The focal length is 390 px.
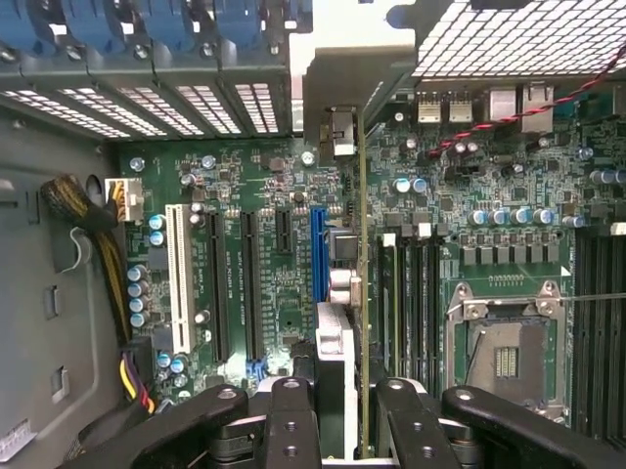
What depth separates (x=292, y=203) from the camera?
0.759 ft

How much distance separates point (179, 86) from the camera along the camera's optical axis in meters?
0.134

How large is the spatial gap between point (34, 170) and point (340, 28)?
0.483ft

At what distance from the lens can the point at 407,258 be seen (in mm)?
233

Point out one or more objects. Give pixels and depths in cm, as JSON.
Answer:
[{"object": "gpu", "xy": [337, 337], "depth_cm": 12.4}]

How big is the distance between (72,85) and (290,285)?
14.9 centimetres

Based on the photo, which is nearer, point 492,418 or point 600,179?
point 492,418

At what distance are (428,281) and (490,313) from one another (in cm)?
4.5

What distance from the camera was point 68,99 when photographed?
0.141 m

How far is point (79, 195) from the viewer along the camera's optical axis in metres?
0.162

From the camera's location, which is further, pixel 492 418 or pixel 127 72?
pixel 127 72

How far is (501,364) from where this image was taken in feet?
0.792

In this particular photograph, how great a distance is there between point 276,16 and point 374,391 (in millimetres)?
114

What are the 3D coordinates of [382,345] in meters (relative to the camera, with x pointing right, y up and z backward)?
(0.043, -0.065, -0.236)

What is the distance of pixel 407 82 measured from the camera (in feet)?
0.635

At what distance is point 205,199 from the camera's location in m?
0.230

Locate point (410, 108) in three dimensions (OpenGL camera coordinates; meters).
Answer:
(0.057, 0.076, -0.223)

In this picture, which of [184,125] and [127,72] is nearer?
[127,72]
